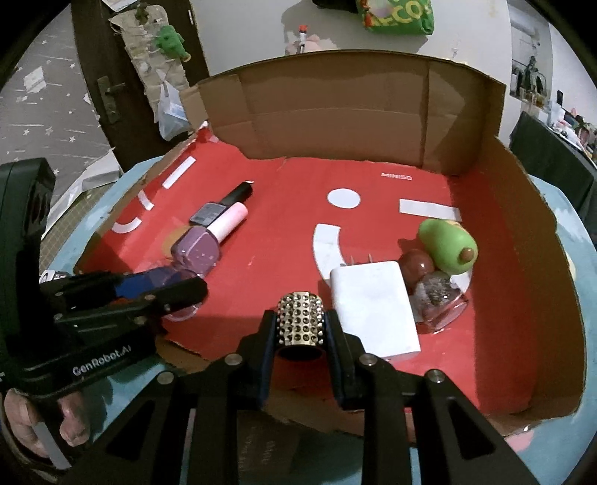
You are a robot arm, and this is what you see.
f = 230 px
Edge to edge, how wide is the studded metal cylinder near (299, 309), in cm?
2.2
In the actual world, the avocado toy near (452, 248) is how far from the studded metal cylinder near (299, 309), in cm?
10.1
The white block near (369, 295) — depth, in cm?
12.2
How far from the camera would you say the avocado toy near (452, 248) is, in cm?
12.0
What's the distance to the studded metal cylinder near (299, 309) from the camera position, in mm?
111
